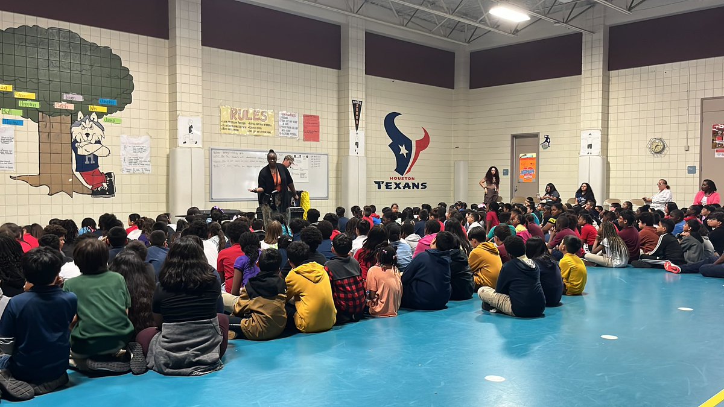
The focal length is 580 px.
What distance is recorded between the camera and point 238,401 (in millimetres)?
3432

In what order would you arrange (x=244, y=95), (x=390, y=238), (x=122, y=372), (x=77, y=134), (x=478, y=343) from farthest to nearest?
(x=244, y=95), (x=77, y=134), (x=390, y=238), (x=478, y=343), (x=122, y=372)

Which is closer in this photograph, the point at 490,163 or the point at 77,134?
the point at 77,134

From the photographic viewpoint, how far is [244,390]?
362 centimetres

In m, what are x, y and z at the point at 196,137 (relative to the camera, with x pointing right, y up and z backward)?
(-3.31, 1.32, -11.65)

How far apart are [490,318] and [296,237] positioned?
91.6 inches

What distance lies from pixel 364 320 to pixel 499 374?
181cm

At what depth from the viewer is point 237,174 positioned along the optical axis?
1273cm

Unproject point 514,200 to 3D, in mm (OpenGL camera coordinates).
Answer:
(4138, 82, -15758)

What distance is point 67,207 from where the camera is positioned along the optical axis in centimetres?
1038

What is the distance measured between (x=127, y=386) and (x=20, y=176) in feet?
25.3

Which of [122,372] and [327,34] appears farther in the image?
[327,34]

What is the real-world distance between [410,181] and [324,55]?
436 centimetres

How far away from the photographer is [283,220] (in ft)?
30.0

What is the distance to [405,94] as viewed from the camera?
640 inches

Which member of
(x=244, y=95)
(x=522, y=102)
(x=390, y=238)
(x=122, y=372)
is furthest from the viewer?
(x=522, y=102)

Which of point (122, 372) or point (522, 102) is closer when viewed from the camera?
point (122, 372)

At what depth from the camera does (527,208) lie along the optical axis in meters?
11.5

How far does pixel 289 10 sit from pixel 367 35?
2577 millimetres

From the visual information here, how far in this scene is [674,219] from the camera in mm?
9578

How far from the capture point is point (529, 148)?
16.3 m

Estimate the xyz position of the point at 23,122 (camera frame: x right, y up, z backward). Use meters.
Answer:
(-5.71, 1.38, -9.84)

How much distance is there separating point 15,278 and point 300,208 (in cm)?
758
